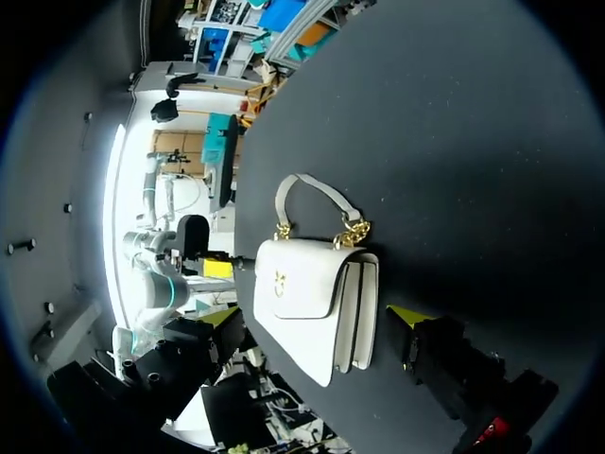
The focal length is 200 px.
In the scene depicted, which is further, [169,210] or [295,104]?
[169,210]

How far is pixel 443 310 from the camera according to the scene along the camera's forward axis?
0.391 feet

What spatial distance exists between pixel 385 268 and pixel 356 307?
4.4 centimetres

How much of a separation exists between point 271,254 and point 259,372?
302.2 cm

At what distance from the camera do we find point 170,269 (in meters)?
0.325

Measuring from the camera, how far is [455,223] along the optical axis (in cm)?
11.6

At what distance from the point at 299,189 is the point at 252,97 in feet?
11.902

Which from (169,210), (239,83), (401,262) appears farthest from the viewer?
(239,83)

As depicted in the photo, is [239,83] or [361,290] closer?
[361,290]

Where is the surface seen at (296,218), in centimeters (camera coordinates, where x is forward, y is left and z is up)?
(31.3, 2.7, 2.7)

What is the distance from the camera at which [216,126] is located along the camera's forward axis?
45.66 inches

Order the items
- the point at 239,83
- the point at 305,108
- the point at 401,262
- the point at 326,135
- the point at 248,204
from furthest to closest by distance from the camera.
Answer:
the point at 239,83 > the point at 248,204 > the point at 305,108 > the point at 326,135 > the point at 401,262

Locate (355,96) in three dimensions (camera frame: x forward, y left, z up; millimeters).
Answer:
(194, -51, 165)

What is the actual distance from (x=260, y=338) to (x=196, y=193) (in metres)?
2.294

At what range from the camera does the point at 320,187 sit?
0.764ft

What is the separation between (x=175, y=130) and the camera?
2.428 m

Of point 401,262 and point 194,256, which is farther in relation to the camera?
point 194,256

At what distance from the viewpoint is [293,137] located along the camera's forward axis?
0.327 m

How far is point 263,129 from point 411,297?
0.530 m

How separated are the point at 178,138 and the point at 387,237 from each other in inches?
142.87

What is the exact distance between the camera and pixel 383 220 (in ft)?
0.570

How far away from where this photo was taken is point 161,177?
162.5cm

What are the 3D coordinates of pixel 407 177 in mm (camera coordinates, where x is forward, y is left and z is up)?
(150, -79, 48)
